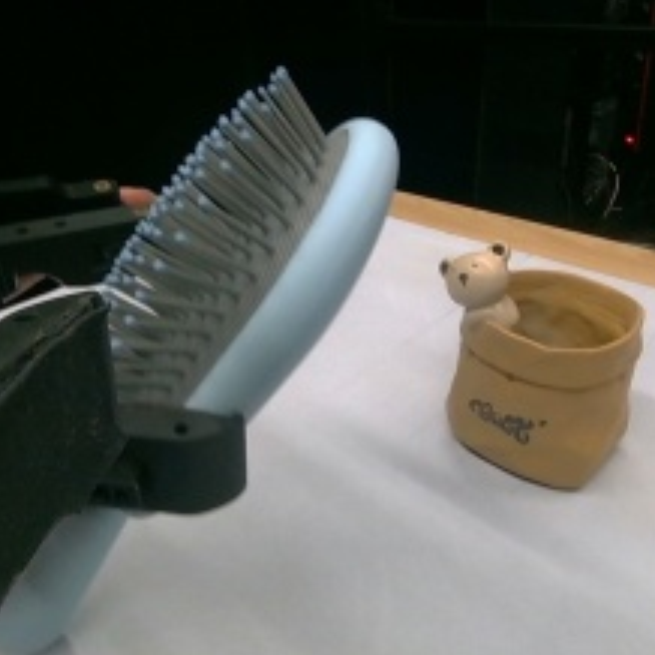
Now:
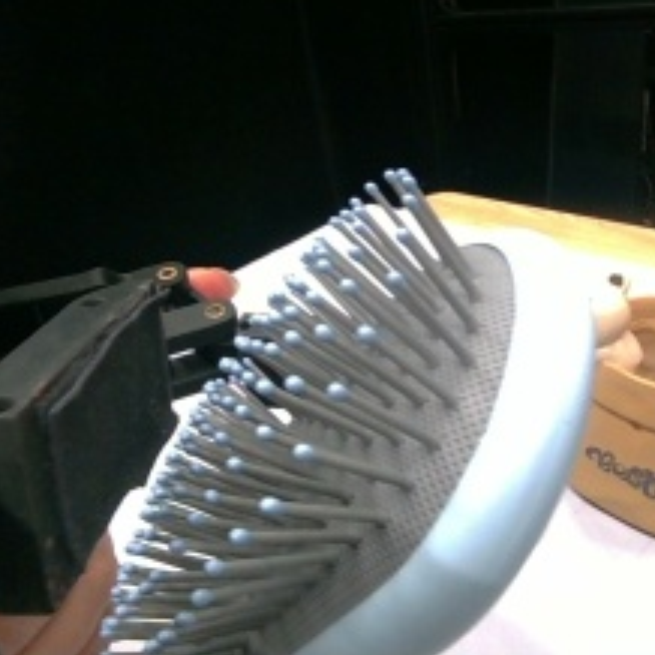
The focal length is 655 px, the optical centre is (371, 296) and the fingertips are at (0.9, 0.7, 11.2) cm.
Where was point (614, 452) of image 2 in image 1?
[492, 402]
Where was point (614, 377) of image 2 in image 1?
[494, 334]
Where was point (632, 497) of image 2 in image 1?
[506, 443]
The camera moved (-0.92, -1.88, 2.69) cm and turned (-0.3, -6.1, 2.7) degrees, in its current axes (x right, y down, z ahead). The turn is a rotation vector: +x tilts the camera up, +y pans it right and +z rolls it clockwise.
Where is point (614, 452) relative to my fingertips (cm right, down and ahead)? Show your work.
Match in image 1: (492, 402)
Lens distortion: small
Corrected for the turn = (492, 402) rotated by (0.3, 6.1, -2.7) degrees = (571, 394)
Parallax in y = 394 - 452 = -58 px
Pixels from centre = 394 - 296 = 98 px
Depth = (focal length × move down - pixels from centre × move ahead) / parallax = (655 × (-1.88) - 98 × 2.69) / (-58) = (-1231.4 - 263.62) / (-58) = -1495.02 / (-58) = 25.8 cm
Right of the camera = (x - centre x) × depth / focal length = (614 - 371) × 25.8 / 655 = 9.6 cm
Down from the camera = (y - centre y) × depth / focal length = (452 - 296) × 25.8 / 655 = 6.1 cm
From the fingertips = (right, down, depth) - fingertips = (9.6, 6.1, 25.8) - (0.9, 0.7, 11.2) = (8.7, 5.4, 14.6) cm
If I closed now, would that point be between the fingertips? no
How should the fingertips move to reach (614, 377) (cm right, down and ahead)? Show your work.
Match in image 1: (494, 334)
Lens distortion: small
Corrected for the turn = (494, 334) rotated by (0.3, 6.1, -2.7) degrees = (570, 324)
Parallax in y = 324 - 377 = -53 px
Pixels from centre = 324 - 296 = 28 px
Depth = (focal length × move down - pixels from centre × move ahead) / parallax = (655 × (-1.88) - 28 × 2.69) / (-53) = (-1231.4 - 75.32) / (-53) = -1306.72 / (-53) = 24.7 cm
Right of the camera = (x - centre x) × depth / focal length = (614 - 371) × 24.7 / 655 = 9.2 cm
Down from the camera = (y - centre y) × depth / focal length = (377 - 296) × 24.7 / 655 = 3.1 cm
From the fingertips = (right, down, depth) - fingertips = (9.2, 3.1, 24.7) - (0.9, 0.7, 11.2) = (8.3, 2.4, 13.5) cm
If I closed now, would that point be between the fingertips? no
